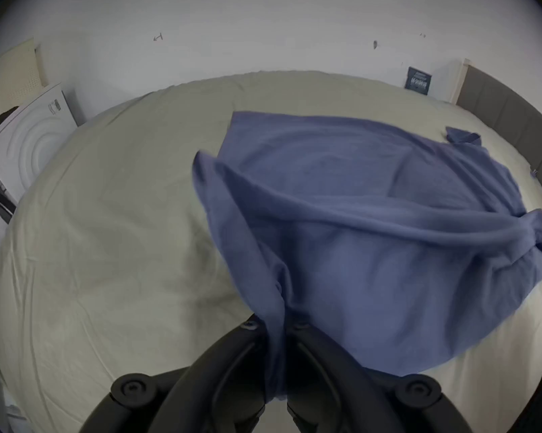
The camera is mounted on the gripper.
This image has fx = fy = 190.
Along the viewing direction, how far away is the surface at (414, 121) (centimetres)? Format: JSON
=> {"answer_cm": 31}
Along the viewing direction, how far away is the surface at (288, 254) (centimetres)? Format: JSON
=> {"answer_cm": 14}
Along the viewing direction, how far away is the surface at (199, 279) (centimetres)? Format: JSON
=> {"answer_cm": 13}
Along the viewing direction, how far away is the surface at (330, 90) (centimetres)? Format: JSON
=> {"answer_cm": 41}
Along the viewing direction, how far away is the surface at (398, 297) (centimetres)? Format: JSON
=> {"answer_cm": 11}
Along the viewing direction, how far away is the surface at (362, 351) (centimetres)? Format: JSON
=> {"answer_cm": 9}
